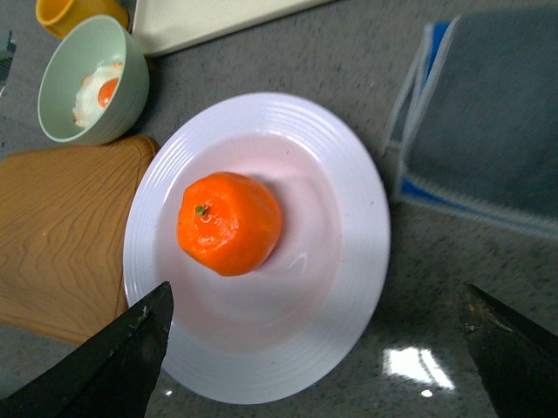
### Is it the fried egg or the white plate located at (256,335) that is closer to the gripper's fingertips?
white plate

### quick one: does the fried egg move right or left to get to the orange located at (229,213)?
right

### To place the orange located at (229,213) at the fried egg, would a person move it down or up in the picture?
up

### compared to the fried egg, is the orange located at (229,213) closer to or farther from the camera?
closer

